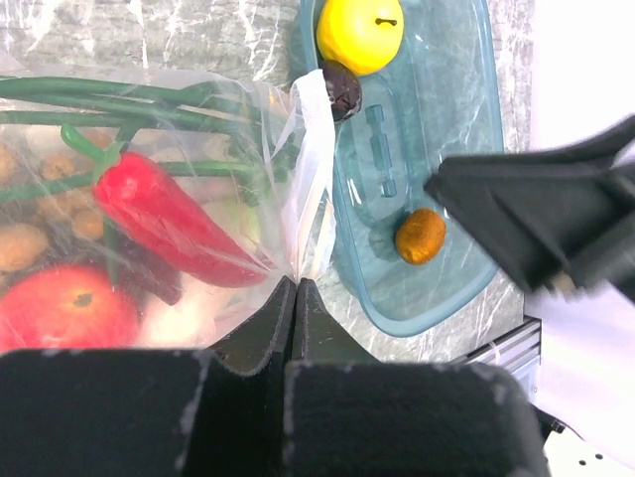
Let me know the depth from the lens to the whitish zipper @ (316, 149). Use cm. 15.4
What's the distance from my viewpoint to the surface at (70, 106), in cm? 27.2
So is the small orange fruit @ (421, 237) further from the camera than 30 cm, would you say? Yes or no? yes
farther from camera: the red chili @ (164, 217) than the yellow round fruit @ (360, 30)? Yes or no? no
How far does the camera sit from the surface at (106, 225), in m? 0.279
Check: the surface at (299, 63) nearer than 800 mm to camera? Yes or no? yes
